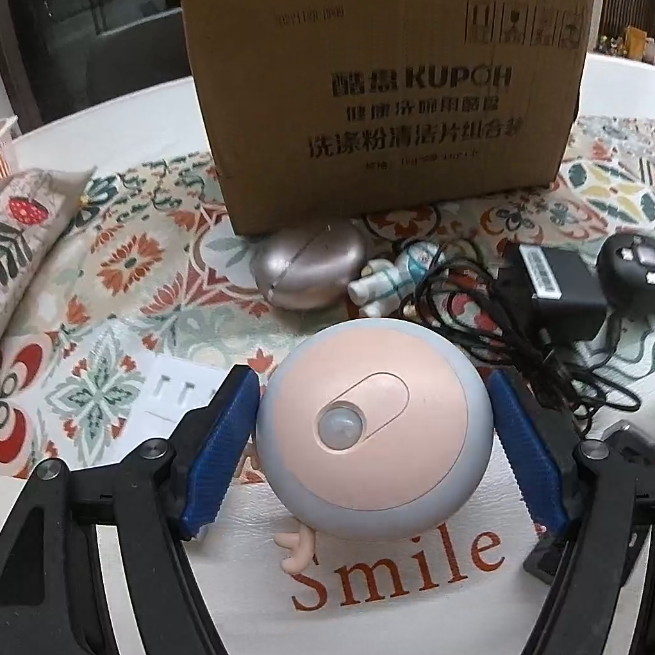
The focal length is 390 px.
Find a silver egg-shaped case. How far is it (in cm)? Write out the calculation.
Location: (311, 266)
Opposite edges: (255, 283), (369, 248)
Apparent span = √((369 - 255)² + (283 - 248)²) = 119 px
Physical span ≈ 6.1 cm
Distance from the camera = focal length · physical span / apparent span = 390 · 6.1 / 119 = 20.0 cm
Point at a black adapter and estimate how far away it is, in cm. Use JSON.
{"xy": [561, 287], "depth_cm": 16.5}
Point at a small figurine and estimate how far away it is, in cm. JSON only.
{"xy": [400, 271], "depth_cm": 18.6}
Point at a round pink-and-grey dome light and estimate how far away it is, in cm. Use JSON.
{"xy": [375, 422], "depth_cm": 9.6}
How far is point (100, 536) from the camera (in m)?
0.111
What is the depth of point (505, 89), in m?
0.202
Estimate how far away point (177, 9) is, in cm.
52.1
